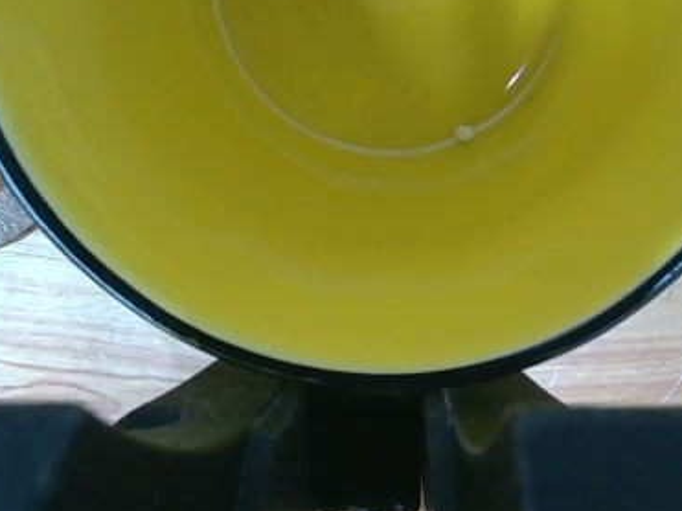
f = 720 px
Question: Please report the distance between the lens and the spot at pixel (307, 502). Answer in millimeters. A rough figure will do.
Answer: 87

Question: The spot at pixel (67, 344) or the spot at pixel (567, 453): which one is nearer the camera?
Answer: spot at pixel (567, 453)

Question: Check whether the spot at pixel (146, 100) lies at a greater depth than the spot at pixel (662, 261).
Answer: Yep

Question: Guess how far the spot at pixel (635, 140) is from the lens. Answer in millimeters. A rough figure will do.
Answer: 87

Question: Tell me how far into the scene the spot at pixel (138, 243) sits, measured from the camera. Answer in millimeters. A rough figure will do.
Answer: 82

